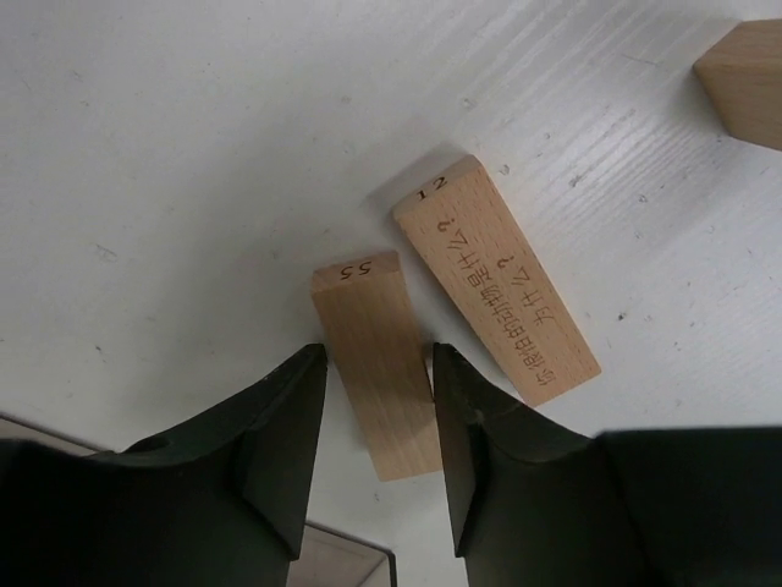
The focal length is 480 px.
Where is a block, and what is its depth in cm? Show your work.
Pixel: (457, 220)
Opposite edges: (461, 311), (538, 261)
Size in pixels = sqrt((538 - 461)^2 + (311 - 261)^2) = 92 px
Physical size: about 2.4 cm
Distance from the camera = focal length * physical size / size in pixels = 480 * 2.4 / 92 = 12.5 cm
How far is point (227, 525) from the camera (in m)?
0.066
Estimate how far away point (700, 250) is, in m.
0.139
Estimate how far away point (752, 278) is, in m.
0.145
